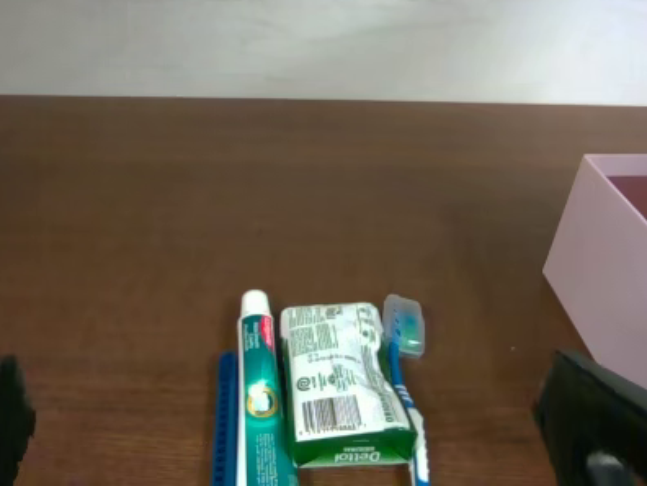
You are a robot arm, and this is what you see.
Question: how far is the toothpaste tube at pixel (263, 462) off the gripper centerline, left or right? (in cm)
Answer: 1.0 centimeters to the left

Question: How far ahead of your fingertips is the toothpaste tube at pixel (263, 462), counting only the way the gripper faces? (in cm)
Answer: 8.9 centimeters

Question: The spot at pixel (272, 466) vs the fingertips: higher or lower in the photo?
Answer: lower

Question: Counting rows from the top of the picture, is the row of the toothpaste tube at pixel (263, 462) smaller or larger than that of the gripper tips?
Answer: larger

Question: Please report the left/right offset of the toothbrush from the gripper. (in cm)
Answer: 6.9 centimeters to the right

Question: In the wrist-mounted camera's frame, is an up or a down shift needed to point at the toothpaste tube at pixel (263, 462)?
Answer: down

